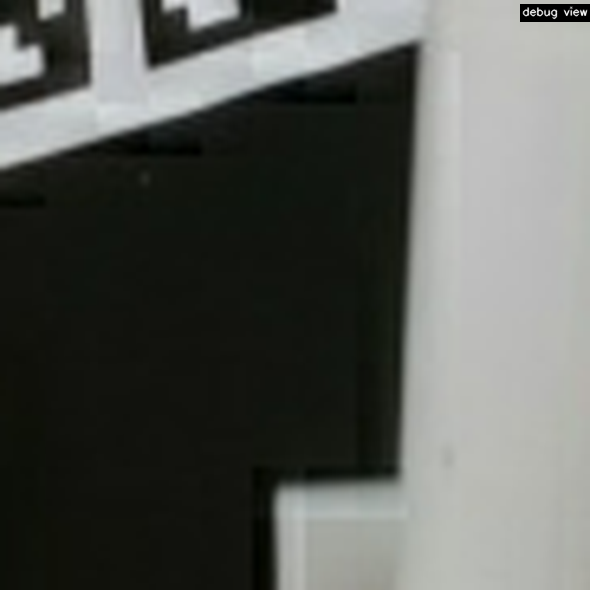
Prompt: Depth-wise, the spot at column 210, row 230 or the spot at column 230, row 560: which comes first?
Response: The spot at column 230, row 560

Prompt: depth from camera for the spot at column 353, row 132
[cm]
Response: ~23.6 cm

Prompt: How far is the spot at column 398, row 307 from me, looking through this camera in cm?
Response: ~21.5 cm

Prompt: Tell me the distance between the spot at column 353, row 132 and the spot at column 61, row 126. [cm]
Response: ~6.8 cm

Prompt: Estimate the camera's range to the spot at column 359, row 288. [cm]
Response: ~21.7 cm

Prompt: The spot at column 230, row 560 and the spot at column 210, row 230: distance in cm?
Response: ~5.1 cm

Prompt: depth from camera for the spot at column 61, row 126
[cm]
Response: ~24.1 cm

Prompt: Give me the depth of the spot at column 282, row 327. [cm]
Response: ~21.3 cm

